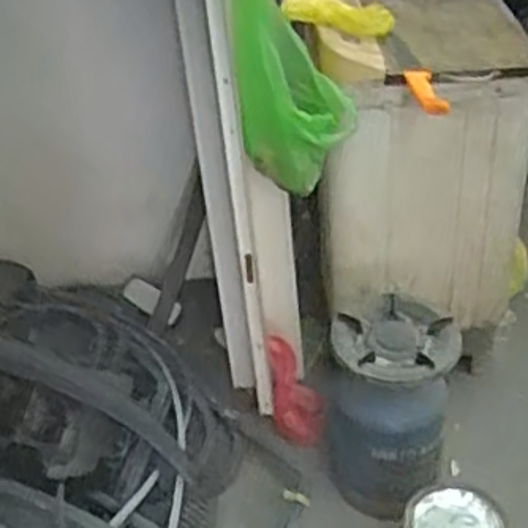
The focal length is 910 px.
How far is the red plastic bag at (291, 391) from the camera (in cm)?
181.4
